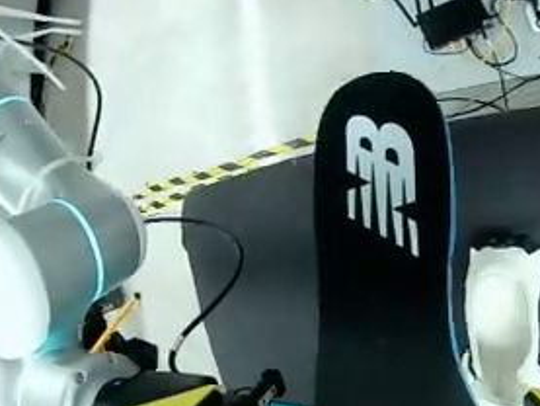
### Which of these two is further from the camera: the spot at pixel column 51, row 53, the spot at pixel column 437, row 367?
The spot at pixel column 51, row 53.

### Which of these two is further from the camera: the spot at pixel column 299, row 116, the spot at pixel column 476, row 133?
The spot at pixel column 299, row 116.

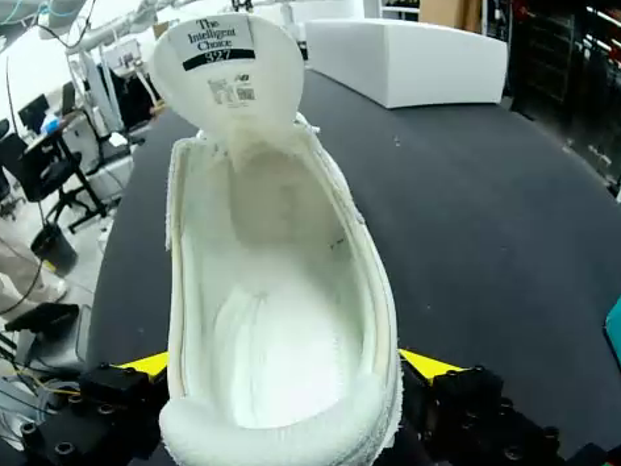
### Which of these two is further from the camera: the spot at pixel column 99, row 59, the spot at pixel column 338, row 145?
The spot at pixel column 99, row 59.

### Which of these two is further from the camera: the spot at pixel column 80, row 256, the spot at pixel column 115, row 116?
The spot at pixel column 115, row 116.

